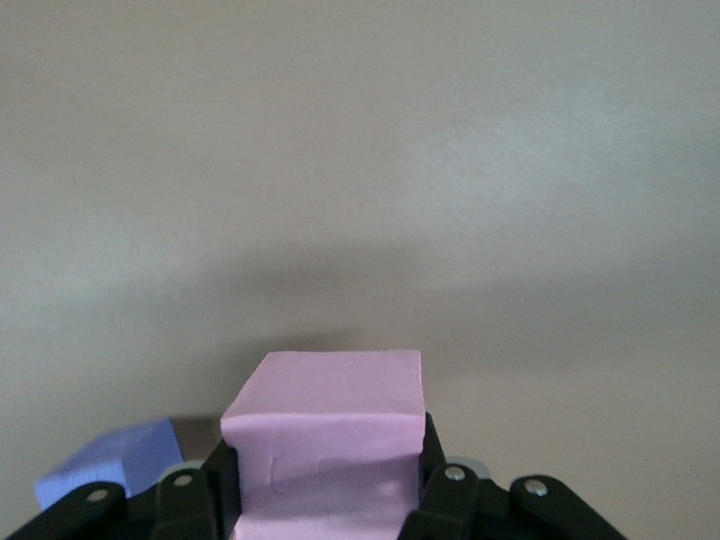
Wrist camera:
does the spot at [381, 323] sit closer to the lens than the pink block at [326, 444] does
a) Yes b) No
b) No
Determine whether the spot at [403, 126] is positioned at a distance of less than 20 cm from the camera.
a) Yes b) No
b) No
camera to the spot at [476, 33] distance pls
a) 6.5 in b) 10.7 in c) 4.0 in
b) 10.7 in
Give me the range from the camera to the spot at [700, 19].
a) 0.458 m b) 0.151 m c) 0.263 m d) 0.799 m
c) 0.263 m
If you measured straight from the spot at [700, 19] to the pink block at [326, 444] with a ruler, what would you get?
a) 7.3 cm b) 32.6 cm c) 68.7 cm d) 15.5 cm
b) 32.6 cm
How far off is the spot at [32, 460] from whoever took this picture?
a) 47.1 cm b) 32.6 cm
b) 32.6 cm
